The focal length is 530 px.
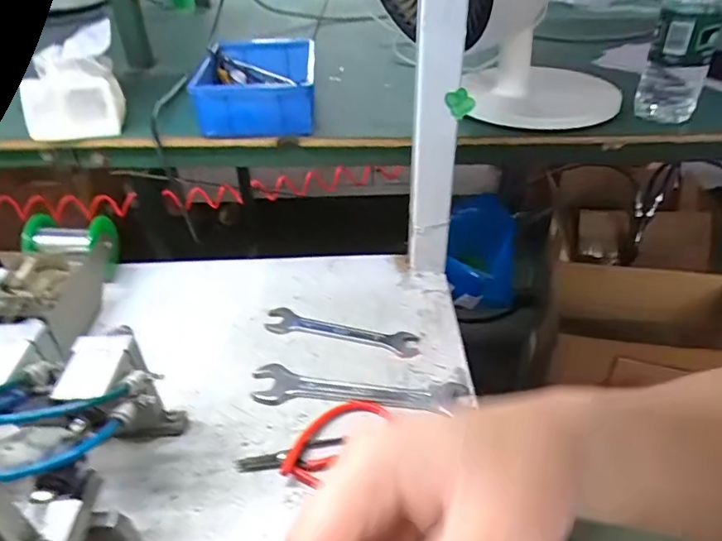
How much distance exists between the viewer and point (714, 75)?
809 millimetres

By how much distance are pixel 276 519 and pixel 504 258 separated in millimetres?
721

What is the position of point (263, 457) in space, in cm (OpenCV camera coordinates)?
(-8.1, 15.5, 43.5)

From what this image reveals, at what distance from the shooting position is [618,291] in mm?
1110

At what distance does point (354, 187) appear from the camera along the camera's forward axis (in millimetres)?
1930

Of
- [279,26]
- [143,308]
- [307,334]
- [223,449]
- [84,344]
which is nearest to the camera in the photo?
[84,344]

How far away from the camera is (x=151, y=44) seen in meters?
0.873

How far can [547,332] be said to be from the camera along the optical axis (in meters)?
1.211

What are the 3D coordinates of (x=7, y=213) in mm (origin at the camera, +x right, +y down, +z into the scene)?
(-1142, -186, 1698)

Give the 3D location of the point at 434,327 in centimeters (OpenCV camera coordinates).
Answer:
(7.7, 6.0, 55.1)

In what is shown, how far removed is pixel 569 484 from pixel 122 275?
60.0cm

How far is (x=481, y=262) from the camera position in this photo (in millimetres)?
1010

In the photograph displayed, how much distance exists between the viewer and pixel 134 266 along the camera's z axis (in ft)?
2.191

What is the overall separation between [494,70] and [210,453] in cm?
67.3

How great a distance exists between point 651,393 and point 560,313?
3.139 ft

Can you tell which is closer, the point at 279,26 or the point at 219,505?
the point at 219,505

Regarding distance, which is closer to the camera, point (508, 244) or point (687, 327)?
point (508, 244)

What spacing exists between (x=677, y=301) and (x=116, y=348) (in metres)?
1.128

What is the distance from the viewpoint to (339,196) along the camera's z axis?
6.544 ft

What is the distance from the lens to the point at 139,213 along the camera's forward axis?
5.872 ft

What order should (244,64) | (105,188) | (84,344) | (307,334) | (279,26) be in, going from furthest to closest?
(105,188), (279,26), (244,64), (307,334), (84,344)

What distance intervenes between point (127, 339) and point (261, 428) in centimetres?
13.8

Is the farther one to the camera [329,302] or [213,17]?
[213,17]
